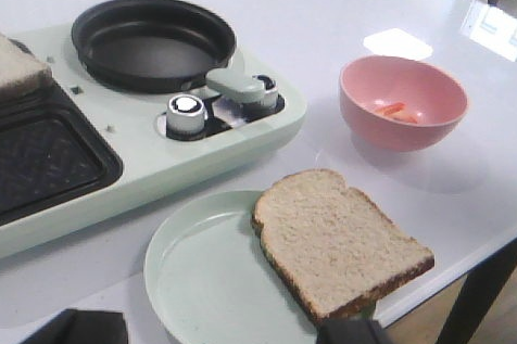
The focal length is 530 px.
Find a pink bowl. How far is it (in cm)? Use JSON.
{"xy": [376, 84], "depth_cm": 61.7}
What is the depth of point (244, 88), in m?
0.452
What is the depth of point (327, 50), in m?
0.731
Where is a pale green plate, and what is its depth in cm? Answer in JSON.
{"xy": [217, 295], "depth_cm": 42.4}
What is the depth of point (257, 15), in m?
0.783
